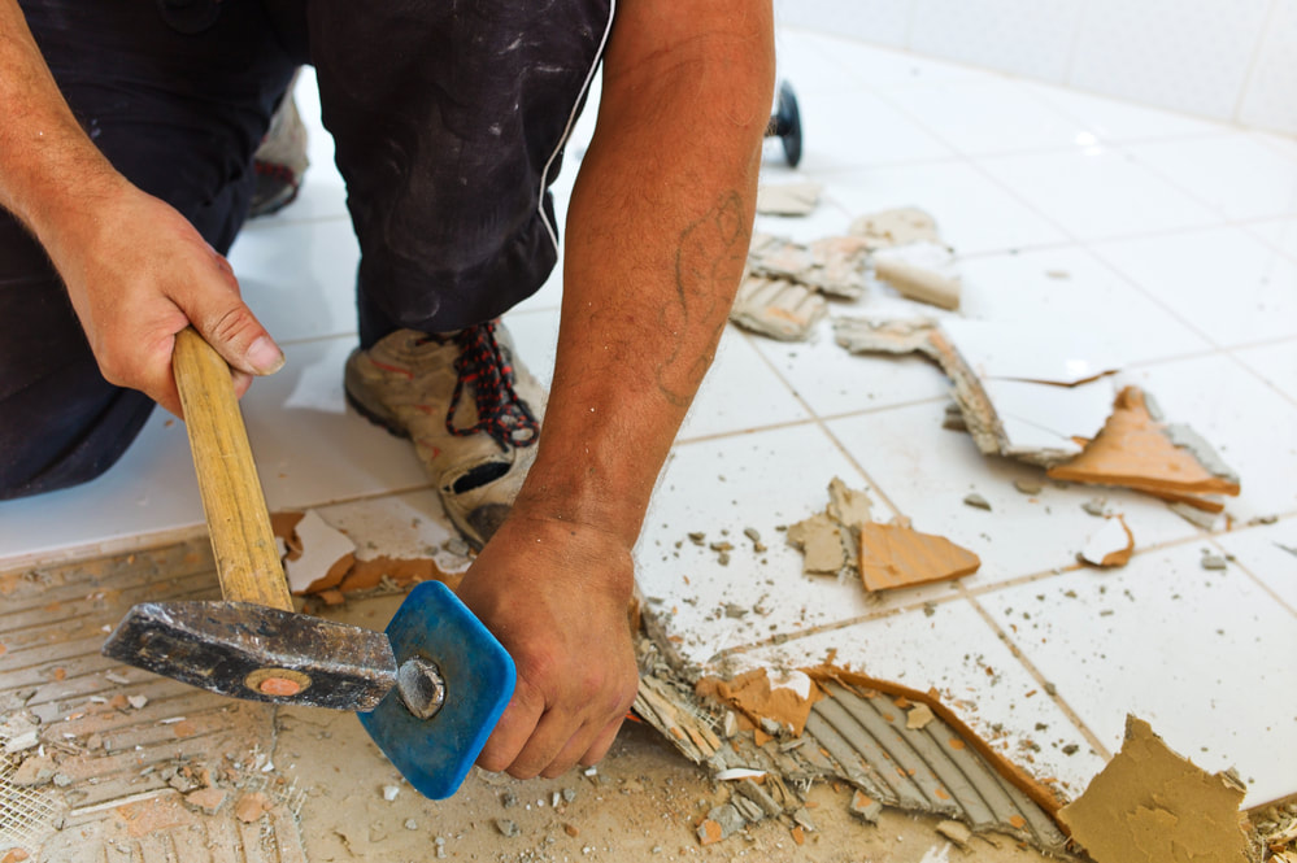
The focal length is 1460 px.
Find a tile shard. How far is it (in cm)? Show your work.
Location: (870, 755)
Edges: (636, 701), (1057, 802)
Span in the image = sqrt((1057 - 636)**2 + (802 - 701)**2) = 433 px
Actual span ~ 22.4 cm
Distance from the camera = focal length * actual span / span in the image = 1460 * 22.4 / 433 = 75.5 cm
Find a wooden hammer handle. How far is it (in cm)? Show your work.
Location: (229, 478)
Edges: (187, 330), (262, 602)
Span in the image = sqrt((262 - 187)**2 + (602 - 330)**2) = 282 px
Actual span ~ 12.8 cm
Distance from the camera = focal length * actual span / span in the image = 1460 * 12.8 / 282 = 66.3 cm
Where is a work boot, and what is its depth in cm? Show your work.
Location: (457, 415)
Edges: (397, 330), (514, 496)
Span in the image = sqrt((514 - 397)**2 + (496 - 330)**2) = 203 px
Actual span ~ 12.5 cm
Distance from the camera = focal length * actual span / span in the image = 1460 * 12.5 / 203 = 89.9 cm
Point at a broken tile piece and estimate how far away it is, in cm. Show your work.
Location: (1145, 458)
Edges: (1092, 440), (1239, 491)
Span in the image = sqrt((1239 - 1092)**2 + (491 - 440)**2) = 156 px
Actual span ~ 10.0 cm
Distance from the camera = focal length * actual span / span in the image = 1460 * 10.0 / 156 = 93.6 cm
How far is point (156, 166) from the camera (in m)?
0.850
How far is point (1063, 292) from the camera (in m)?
1.151
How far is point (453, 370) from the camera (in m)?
0.914
